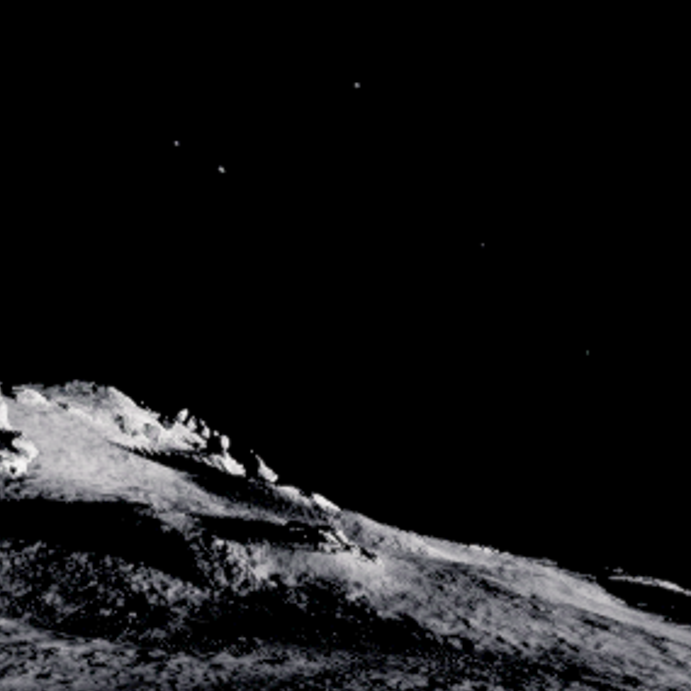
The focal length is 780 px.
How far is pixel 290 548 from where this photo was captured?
4421 centimetres

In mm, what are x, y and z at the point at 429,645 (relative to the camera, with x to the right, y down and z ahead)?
(2880, 10595, 25607)

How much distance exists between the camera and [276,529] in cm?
4667

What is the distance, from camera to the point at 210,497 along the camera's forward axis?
7542 centimetres

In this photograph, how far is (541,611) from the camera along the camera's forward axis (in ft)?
131

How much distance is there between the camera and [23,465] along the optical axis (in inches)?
2301

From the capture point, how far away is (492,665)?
22.1 metres

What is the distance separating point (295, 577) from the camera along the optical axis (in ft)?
129

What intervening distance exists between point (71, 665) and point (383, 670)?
24.6ft

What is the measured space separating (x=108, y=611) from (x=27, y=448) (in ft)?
125

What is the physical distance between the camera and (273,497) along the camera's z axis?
79.2 metres

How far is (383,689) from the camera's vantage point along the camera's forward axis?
1604cm

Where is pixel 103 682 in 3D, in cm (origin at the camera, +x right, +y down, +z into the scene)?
(-459, 657, 1487)

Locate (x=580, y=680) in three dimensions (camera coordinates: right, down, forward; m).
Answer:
(6.75, 9.74, 20.39)
